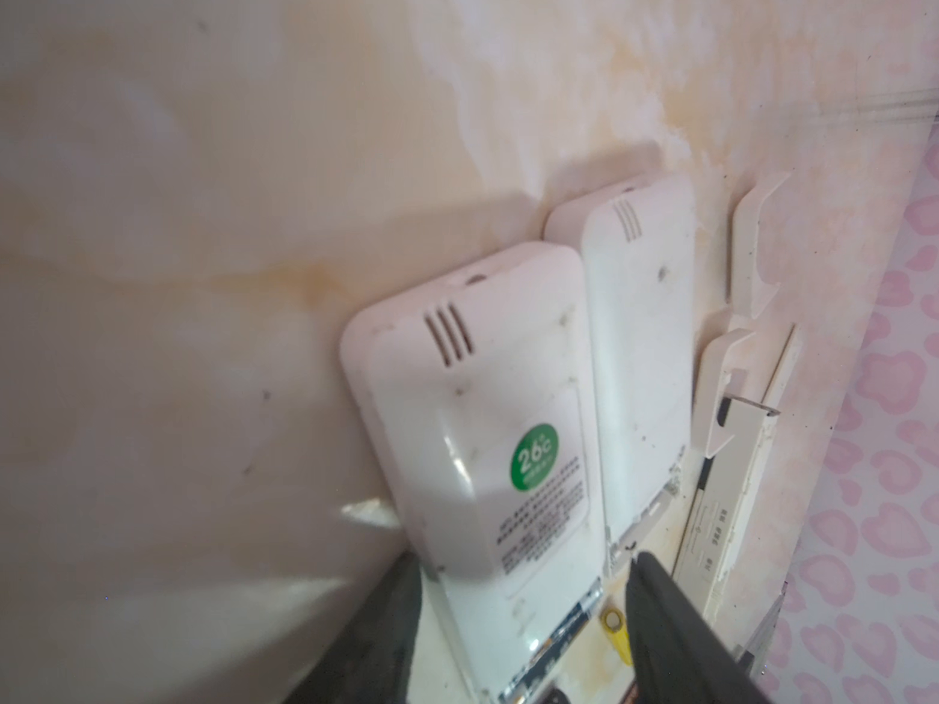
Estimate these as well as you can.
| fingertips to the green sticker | 31 mm |
